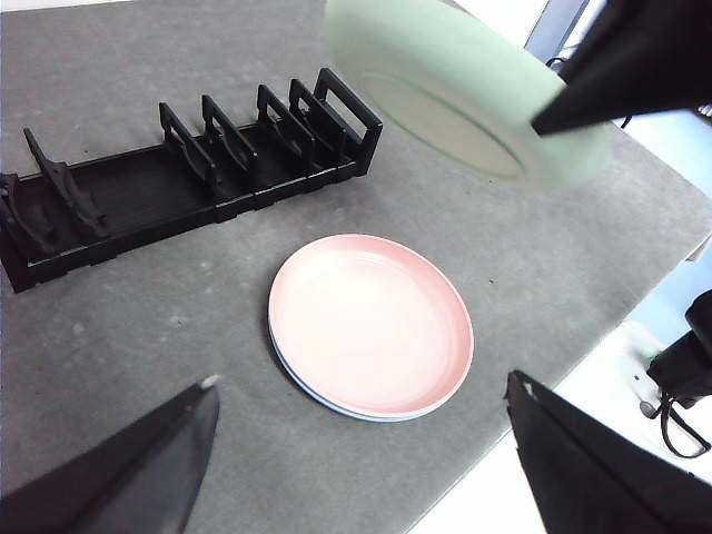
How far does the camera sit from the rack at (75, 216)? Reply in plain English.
The distance from the camera to the rack at (75, 216) comes out to 46.6 centimetres.
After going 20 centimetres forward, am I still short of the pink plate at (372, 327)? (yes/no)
Yes.
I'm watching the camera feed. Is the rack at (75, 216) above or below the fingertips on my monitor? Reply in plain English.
In the photo, the rack at (75, 216) is above the fingertips.
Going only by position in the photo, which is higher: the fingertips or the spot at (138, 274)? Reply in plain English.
The spot at (138, 274) is higher in the photo.
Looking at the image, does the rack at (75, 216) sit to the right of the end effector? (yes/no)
No.
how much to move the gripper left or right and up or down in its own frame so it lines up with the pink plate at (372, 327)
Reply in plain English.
To center the pink plate at (372, 327) on the tool axis, the gripper moves 0.6 centimetres right and 16.2 centimetres down.
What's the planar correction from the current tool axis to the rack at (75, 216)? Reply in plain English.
In the gripper frame, pointing the fingers straight at the rack at (75, 216) calls for a shift of 26.7 centimetres left and 4.8 centimetres down.
